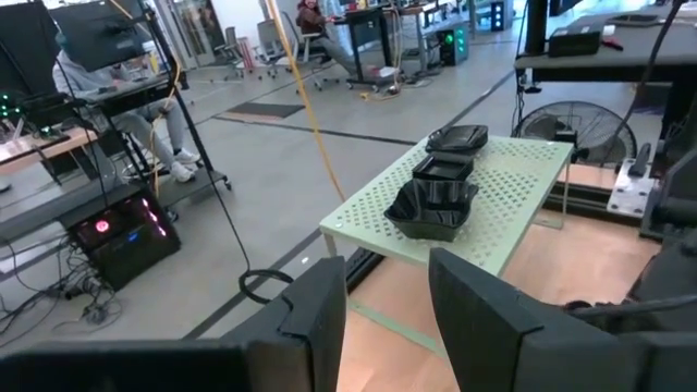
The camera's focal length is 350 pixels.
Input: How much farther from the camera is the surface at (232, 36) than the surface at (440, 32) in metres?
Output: 1.29
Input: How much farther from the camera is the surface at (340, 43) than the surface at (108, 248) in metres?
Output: 2.74
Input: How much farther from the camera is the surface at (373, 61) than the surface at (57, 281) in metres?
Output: 2.62
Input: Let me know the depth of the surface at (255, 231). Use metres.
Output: 2.35
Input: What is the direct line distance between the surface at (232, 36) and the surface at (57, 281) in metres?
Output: 5.02
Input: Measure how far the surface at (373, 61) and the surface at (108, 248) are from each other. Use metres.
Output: 3.97
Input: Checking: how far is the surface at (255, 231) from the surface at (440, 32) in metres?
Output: 3.88
